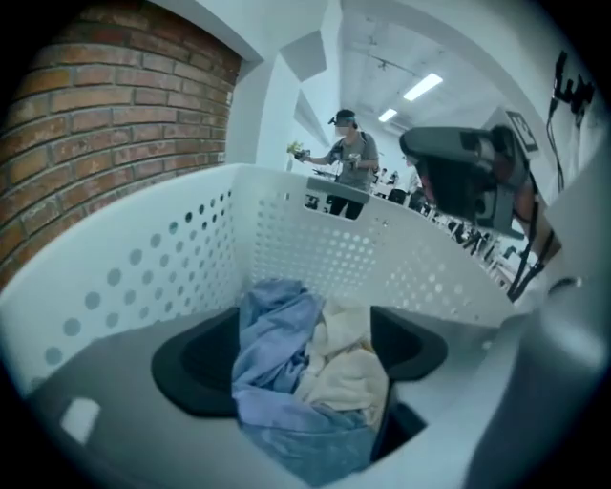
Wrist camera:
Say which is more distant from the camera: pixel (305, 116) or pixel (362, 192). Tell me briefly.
Between pixel (362, 192) and pixel (305, 116), the one that lies farther from the camera is pixel (305, 116).
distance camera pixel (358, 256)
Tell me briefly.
The distance from the camera to pixel (358, 256) is 209 millimetres.
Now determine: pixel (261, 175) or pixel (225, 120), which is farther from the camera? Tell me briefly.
Between pixel (261, 175) and pixel (225, 120), the greater distance from the camera belongs to pixel (225, 120).
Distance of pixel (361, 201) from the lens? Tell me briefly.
Along the camera's viewing axis, pixel (361, 201) is 172 millimetres out.
